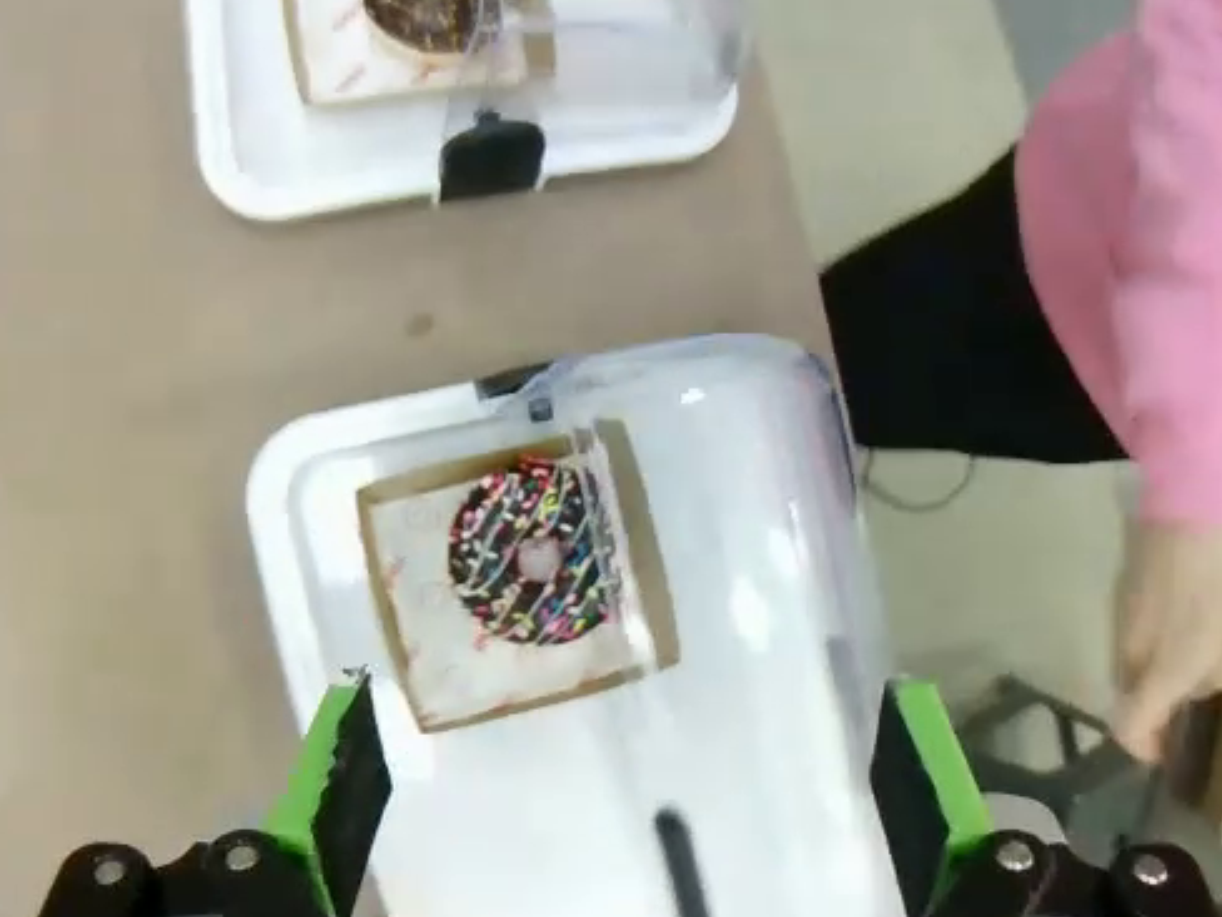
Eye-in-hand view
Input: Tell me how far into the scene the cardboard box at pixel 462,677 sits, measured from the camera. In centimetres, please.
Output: 45.4 centimetres or so.
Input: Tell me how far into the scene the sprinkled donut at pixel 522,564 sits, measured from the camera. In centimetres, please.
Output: 44.8 centimetres or so.
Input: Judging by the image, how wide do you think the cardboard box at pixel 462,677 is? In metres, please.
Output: Best guess: 0.149 metres.
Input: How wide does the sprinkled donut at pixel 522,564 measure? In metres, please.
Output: I'd estimate 0.080 metres.
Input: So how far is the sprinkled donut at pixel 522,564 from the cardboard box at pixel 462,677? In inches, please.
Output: Around 2.7 inches, point to point.
